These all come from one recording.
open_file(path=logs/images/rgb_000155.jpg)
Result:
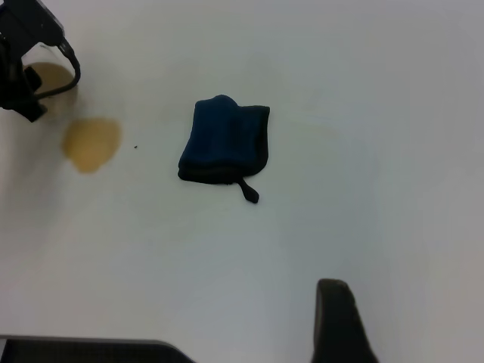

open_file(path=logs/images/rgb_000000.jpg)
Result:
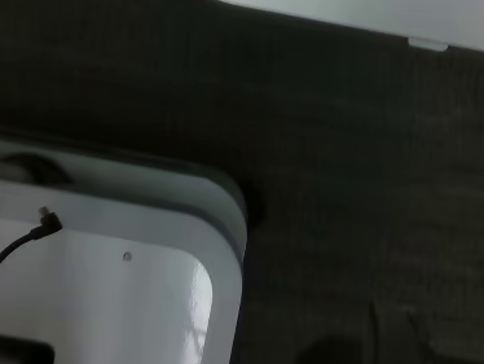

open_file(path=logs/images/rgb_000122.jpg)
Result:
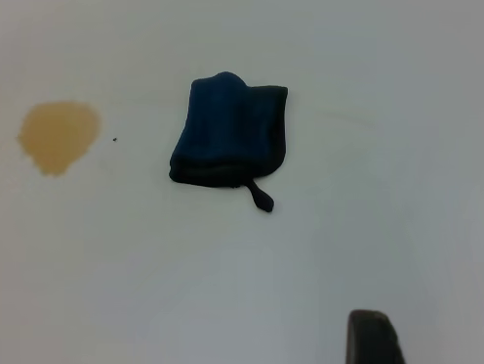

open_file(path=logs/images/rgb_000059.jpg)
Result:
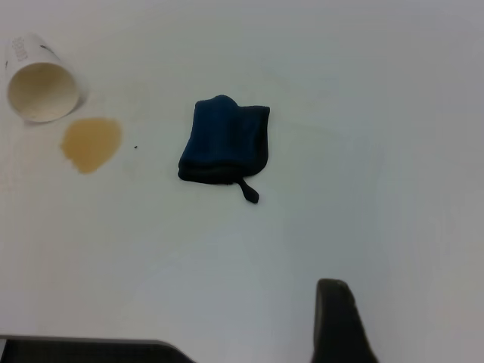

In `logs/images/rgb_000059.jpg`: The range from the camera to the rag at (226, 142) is 56.6 centimeters.
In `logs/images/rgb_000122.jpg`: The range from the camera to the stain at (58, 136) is 60.6 centimeters.
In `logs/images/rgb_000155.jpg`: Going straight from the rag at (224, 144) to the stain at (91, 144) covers 18.0 centimeters.
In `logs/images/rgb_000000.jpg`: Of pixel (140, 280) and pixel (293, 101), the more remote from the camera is pixel (293, 101).
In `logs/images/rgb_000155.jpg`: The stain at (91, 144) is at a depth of 60.5 centimeters.
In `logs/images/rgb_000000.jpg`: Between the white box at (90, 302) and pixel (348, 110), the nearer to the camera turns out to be the white box at (90, 302).
